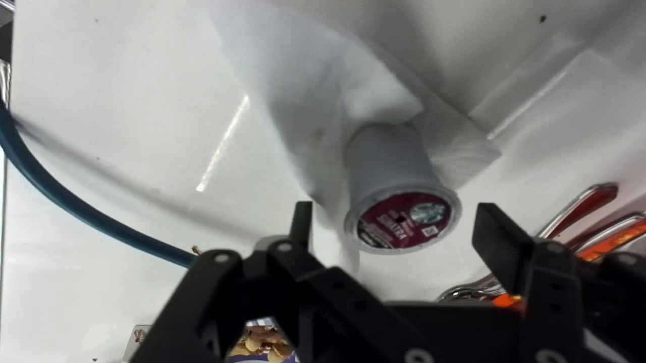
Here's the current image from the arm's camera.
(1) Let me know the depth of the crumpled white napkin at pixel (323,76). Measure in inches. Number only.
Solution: 6.0
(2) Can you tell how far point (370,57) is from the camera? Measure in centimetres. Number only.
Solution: 14.4
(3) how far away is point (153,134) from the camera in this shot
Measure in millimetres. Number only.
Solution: 176
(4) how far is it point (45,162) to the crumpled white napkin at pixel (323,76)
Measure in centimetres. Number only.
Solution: 14.6
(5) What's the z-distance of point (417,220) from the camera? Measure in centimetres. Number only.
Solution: 14.9
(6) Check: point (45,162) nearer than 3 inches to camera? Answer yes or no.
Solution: No
